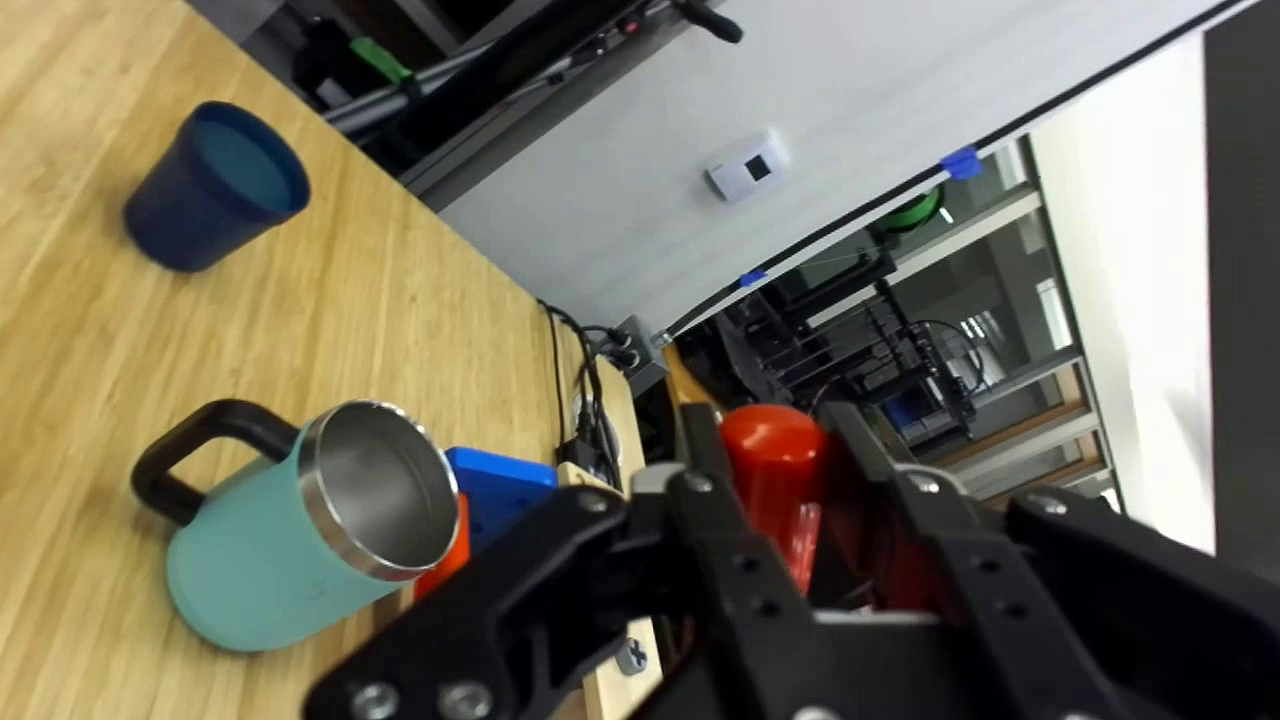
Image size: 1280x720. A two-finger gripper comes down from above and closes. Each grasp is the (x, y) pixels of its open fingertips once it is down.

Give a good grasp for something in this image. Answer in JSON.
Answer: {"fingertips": [[149, 126], [281, 245]]}

